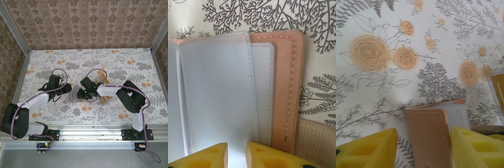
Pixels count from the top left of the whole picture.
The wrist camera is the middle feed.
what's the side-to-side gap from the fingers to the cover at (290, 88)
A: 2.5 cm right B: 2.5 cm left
A
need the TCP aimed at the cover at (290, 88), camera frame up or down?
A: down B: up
B
